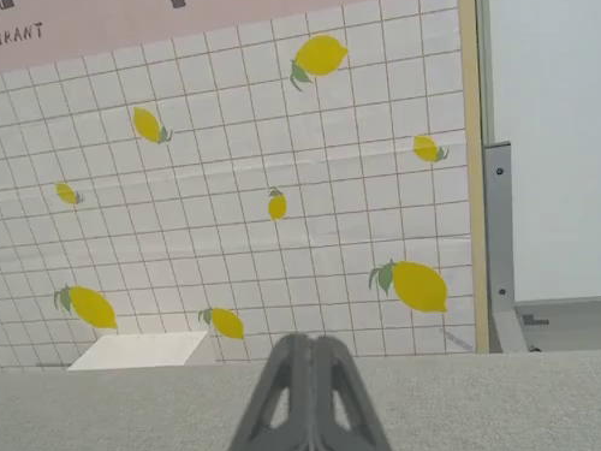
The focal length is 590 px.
Ranking the point at (388, 383) and the point at (385, 140) by depth, the farther comes out as the point at (385, 140).
Taking depth into account, the point at (465, 134) and the point at (250, 179) are 32.1 centimeters apart.
The camera sees the point at (304, 57) at a depth of 85.0 centimeters.
For the point at (231, 321) versus the point at (465, 134), the deeper object is the point at (231, 321).
